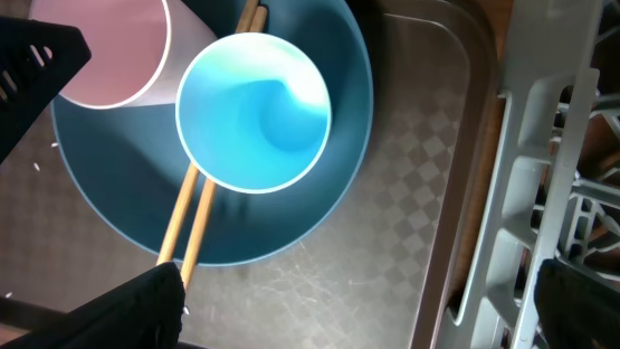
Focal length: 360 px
Which half of the photo, right or left, would you crop off to get rid of the part of the large round blue plate at [122, 150]?
Answer: left
To blur out the part of the large round blue plate at [122, 150] for privacy, which half of the image should I blur, right or left?
Answer: left
